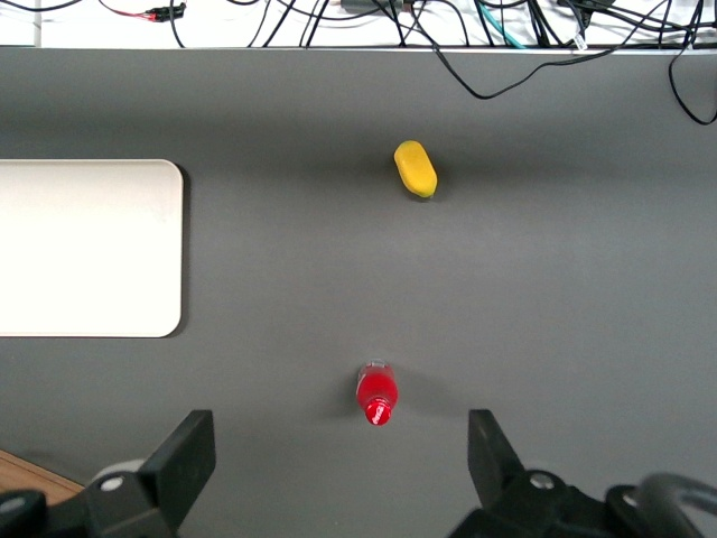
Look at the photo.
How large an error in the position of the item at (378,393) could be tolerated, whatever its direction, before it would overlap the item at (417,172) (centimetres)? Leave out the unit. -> 24
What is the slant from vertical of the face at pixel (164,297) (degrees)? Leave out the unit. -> 90
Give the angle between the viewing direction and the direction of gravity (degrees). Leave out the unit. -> 2
